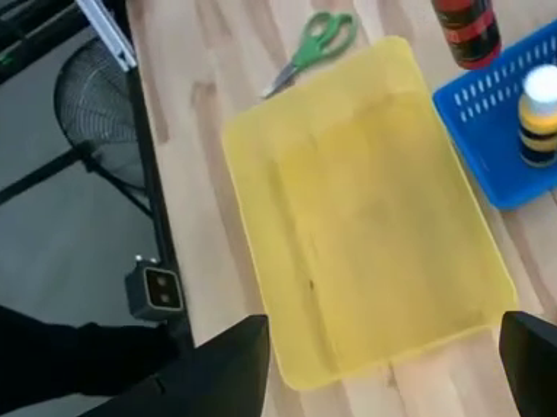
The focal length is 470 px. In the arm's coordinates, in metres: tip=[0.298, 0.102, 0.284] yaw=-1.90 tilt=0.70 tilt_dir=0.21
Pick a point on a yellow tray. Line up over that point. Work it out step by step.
Yellow tray: at (380, 268)
Spot straight below the gripper: (511, 361)
Offset right in the picture: about -0.108 m
Offset up in the picture: about 0.084 m
Picture right, in the arm's axes = (cos(yaw), sin(yaw)) = (cos(-1.90), sin(-1.90)) = (-0.323, -0.946)
Picture up, in the arm's axes = (-sin(yaw), cos(yaw)) = (0.946, -0.323)
Move = offset right * picture right + offset up * picture up = -0.108 * (-0.323, -0.946) + 0.084 * (0.946, -0.323) = (0.114, 0.075) m
Target = tip + move = (0.298, 0.102) + (0.114, 0.075) = (0.412, 0.177) m
Length of the move = sqrt(0.114^2 + 0.075^2) = 0.136 m
Already lined up (within 0.02 m)? 0.136 >= 0.02, so no
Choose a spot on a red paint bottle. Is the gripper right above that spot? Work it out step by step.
Red paint bottle: at (471, 38)
Spot straight below the gripper: (511, 361)
Offset right in the picture: about 0.002 m
Offset up in the picture: about 0.197 m
Picture right, in the arm's axes = (cos(yaw), sin(yaw)) = (cos(-1.90), sin(-1.90)) = (-0.323, -0.946)
Picture up, in the arm's axes = (-sin(yaw), cos(yaw)) = (0.946, -0.323)
Move = offset right * picture right + offset up * picture up = 0.002 * (-0.323, -0.946) + 0.197 * (0.946, -0.323) = (0.186, -0.066) m
Target = tip + move = (0.298, 0.102) + (0.186, -0.066) = (0.484, 0.036) m
Length of the move = sqrt(0.186^2 + (-0.066)^2) = 0.197 m
Lined up (within 0.02 m)? 0.197 >= 0.02, so no
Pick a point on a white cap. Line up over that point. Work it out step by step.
White cap: at (546, 86)
Spot straight below the gripper: (511, 361)
Offset right in the picture: about 0.043 m
Offset up in the picture: about 0.174 m
Picture right, in the arm's axes = (cos(yaw), sin(yaw)) = (cos(-1.90), sin(-1.90)) = (-0.323, -0.946)
Picture up, in the arm's axes = (-sin(yaw), cos(yaw)) = (0.946, -0.323)
Move = offset right * picture right + offset up * picture up = 0.043 * (-0.323, -0.946) + 0.174 * (0.946, -0.323) = (0.151, -0.097) m
Target = tip + move = (0.298, 0.102) + (0.151, -0.097) = (0.449, 0.005) m
Length of the move = sqrt(0.151^2 + (-0.097)^2) = 0.179 m
Already lined up (within 0.02 m)? 0.179 >= 0.02, so no
